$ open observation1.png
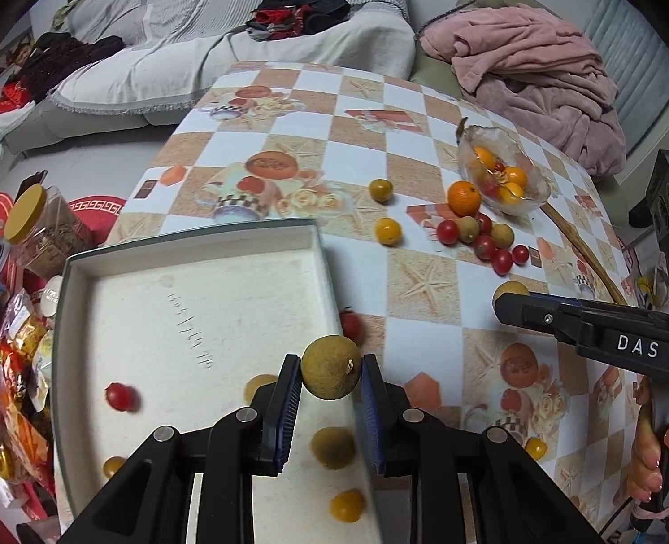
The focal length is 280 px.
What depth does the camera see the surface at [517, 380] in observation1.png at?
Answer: Roughly 18.9 centimeters.
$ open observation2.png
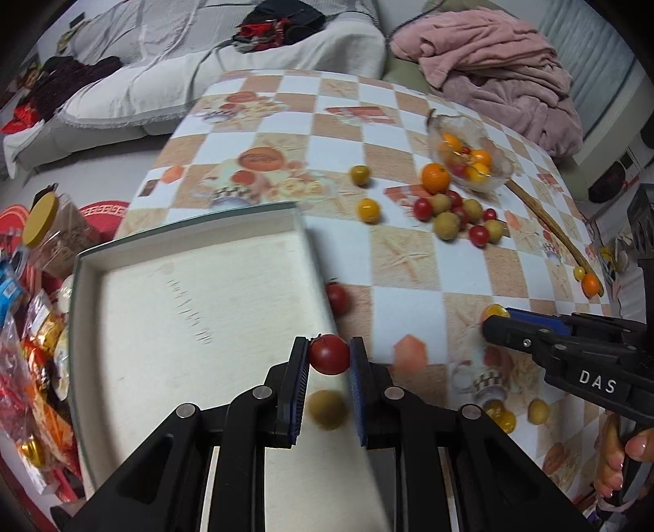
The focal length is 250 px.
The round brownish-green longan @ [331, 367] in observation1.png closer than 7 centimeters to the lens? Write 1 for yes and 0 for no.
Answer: 0
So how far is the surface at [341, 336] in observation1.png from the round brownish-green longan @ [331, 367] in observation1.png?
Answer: Somewhere around 1.5 centimeters.
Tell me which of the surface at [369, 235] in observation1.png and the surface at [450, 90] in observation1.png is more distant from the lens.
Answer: Looks like the surface at [450, 90] in observation1.png.
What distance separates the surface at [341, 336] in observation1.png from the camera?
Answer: About 11.3 centimeters.
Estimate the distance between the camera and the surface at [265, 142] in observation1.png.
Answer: That's 27.1 centimeters.
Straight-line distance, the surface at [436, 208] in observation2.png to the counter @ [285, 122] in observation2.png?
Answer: roughly 21.8 centimeters
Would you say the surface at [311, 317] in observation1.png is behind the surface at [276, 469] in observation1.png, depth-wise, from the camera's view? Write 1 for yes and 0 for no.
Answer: 1
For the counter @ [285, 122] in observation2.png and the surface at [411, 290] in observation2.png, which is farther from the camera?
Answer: The counter @ [285, 122] in observation2.png is the more distant one.
